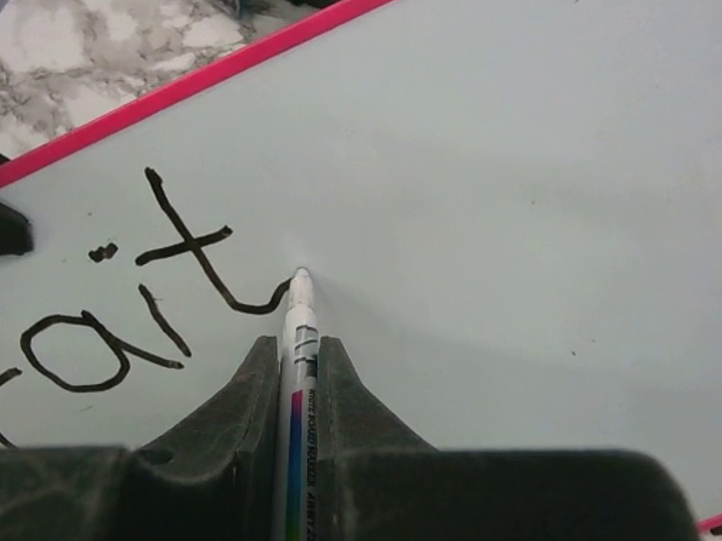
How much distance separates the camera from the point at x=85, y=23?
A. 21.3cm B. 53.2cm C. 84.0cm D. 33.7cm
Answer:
B. 53.2cm
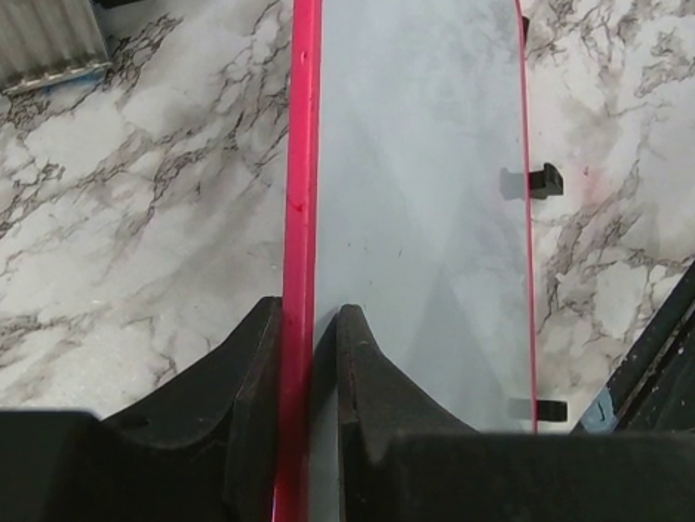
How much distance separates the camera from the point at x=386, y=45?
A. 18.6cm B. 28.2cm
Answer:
A. 18.6cm
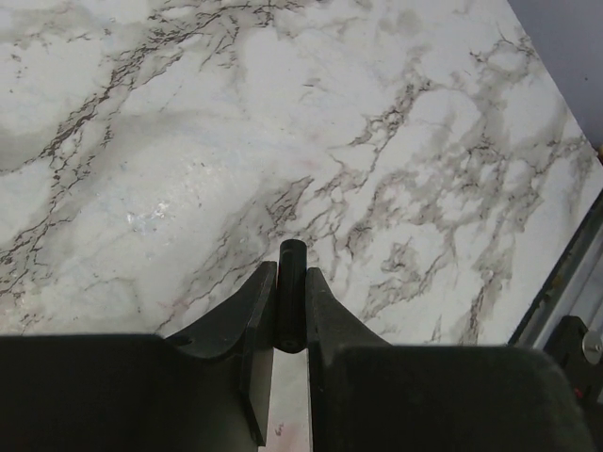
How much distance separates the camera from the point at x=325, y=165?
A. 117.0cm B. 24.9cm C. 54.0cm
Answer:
B. 24.9cm
